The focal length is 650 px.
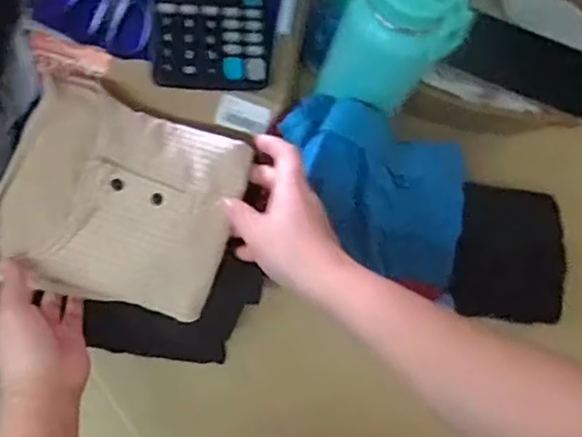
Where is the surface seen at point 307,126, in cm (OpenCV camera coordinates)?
(1.3, -8.4, 59.5)

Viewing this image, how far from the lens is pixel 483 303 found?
72.2 cm

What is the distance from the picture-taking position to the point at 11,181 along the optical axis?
1.755 ft

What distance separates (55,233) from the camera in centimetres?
54.8

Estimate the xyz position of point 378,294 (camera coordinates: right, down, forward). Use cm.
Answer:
(5.5, 4.9, 43.8)

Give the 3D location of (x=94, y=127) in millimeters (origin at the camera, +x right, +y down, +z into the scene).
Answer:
(-176, -81, 564)

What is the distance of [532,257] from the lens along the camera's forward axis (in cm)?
69.9

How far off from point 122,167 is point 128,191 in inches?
0.91

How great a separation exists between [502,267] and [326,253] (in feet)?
0.997

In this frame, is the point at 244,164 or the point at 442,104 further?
the point at 442,104

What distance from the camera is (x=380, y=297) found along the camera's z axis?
0.436 m

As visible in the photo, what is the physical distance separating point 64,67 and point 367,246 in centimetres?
33.7

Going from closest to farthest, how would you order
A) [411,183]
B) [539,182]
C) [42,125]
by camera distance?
[42,125], [411,183], [539,182]

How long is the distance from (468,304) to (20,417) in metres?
0.475

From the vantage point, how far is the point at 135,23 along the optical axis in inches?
24.36

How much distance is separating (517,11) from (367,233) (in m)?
0.314

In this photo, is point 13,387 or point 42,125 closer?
point 13,387

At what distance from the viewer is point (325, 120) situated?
58.3cm

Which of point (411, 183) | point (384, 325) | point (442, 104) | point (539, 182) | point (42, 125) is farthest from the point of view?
point (539, 182)

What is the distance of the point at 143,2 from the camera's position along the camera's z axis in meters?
0.626

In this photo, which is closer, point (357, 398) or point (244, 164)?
point (244, 164)

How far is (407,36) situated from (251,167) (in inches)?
6.78

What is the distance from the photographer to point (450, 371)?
41.0cm
